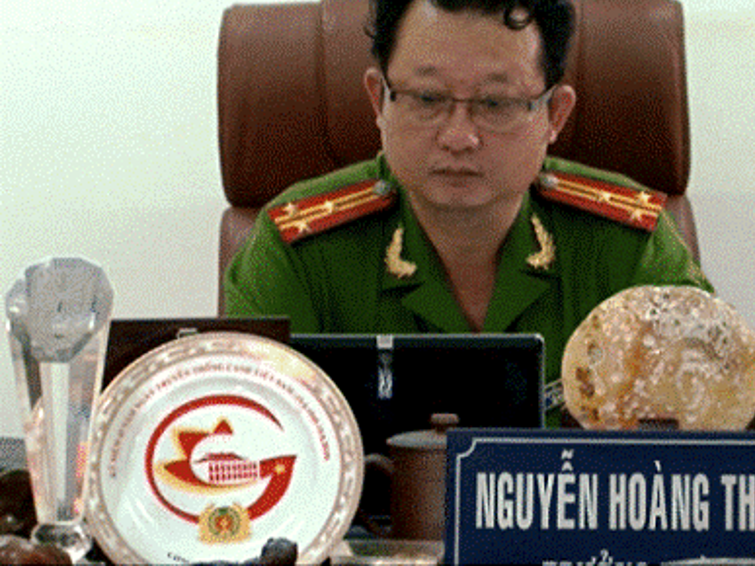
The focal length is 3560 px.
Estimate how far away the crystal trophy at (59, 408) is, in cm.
239.9
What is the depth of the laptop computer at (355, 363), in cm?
254.1
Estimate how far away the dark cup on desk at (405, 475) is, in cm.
246.4
